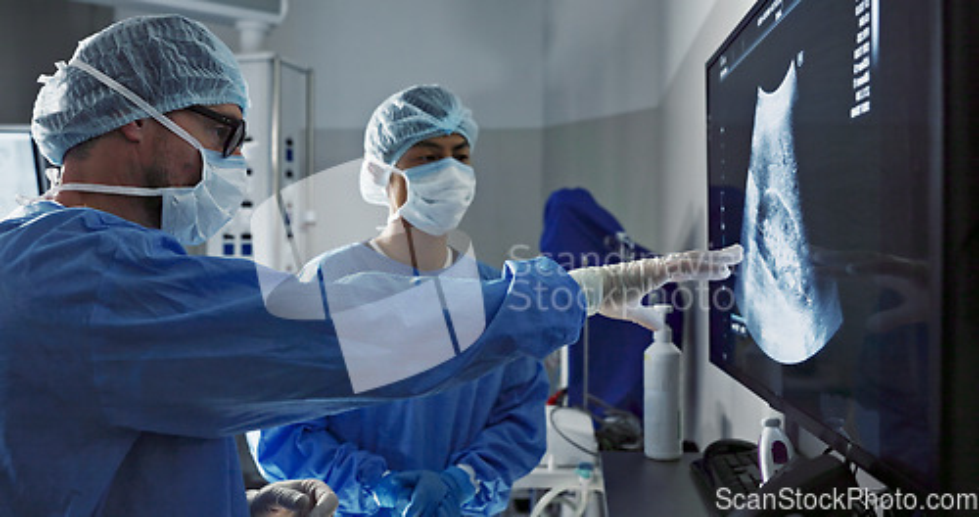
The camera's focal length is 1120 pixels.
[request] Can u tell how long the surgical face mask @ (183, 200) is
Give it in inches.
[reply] about 10.7 inches
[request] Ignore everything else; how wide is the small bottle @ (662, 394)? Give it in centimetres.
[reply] about 5.9 centimetres
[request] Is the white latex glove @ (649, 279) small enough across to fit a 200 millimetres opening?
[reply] yes
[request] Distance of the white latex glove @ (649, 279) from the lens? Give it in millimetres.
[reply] about 1302 millimetres
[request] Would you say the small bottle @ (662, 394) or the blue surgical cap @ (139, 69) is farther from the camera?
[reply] the small bottle
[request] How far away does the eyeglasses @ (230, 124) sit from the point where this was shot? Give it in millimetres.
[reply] about 1359 millimetres
